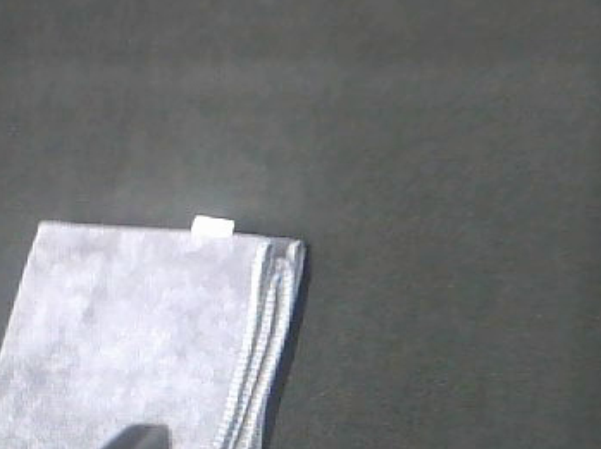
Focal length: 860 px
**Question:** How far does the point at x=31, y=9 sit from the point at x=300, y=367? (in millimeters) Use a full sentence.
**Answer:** In the real scene, the point at x=300, y=367 and the point at x=31, y=9 are separated by 332 mm, point to point.

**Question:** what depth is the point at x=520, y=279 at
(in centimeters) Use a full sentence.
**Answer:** The z-distance from the camera to the point at x=520, y=279 is 43 cm.

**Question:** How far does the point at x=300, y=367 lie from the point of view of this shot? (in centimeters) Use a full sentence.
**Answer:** The distance from the camera to the point at x=300, y=367 is 45 cm.

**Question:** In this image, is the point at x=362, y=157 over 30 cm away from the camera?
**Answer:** Yes.

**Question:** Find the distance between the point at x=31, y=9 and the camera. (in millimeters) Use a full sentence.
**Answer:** The depth of the point at x=31, y=9 is 620 mm.

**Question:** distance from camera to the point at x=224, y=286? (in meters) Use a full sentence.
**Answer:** The distance between the lens and the point at x=224, y=286 is 0.47 m.

